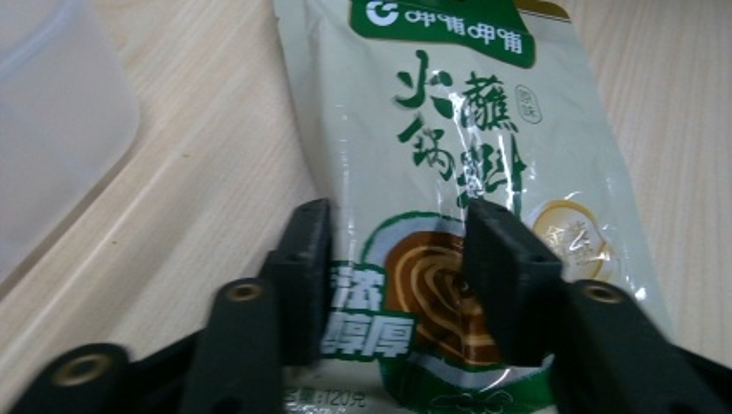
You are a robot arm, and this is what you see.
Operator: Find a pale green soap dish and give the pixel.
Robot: I'd need a view that shows the pale green soap dish, and this one doesn't.
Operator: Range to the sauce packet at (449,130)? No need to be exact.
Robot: 0.12 m
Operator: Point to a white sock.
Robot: No white sock in view, so I can't say.
